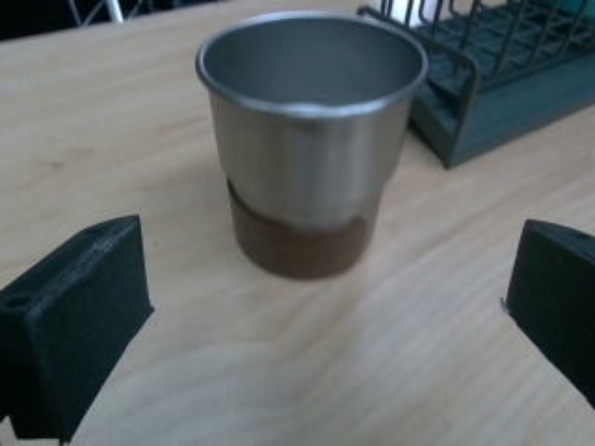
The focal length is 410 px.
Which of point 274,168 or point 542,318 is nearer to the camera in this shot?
point 542,318

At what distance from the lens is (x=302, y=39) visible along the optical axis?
16.7cm

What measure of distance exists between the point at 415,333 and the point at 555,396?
5.1 cm

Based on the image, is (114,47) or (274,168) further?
(114,47)

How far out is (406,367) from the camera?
150 mm

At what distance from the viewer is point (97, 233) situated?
8.1 centimetres

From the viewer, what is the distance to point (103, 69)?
307 mm

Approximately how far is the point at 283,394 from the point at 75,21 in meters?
1.580

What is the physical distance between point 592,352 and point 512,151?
0.634ft

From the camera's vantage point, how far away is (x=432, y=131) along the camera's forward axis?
0.748 ft

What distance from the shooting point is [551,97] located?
9.86 inches

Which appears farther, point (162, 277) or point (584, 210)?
point (584, 210)

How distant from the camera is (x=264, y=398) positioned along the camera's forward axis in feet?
0.463

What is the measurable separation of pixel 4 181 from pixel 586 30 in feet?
1.252

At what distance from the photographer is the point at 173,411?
0.452 feet

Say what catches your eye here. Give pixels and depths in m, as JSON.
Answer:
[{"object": "steel cup", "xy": [311, 140], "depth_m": 0.118}, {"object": "basket", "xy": [536, 64], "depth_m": 0.258}]

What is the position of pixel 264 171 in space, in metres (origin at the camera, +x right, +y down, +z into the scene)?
(-0.011, -0.017, 0.131)

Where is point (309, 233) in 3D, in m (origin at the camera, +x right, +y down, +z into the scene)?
(0.004, 0.004, 0.152)
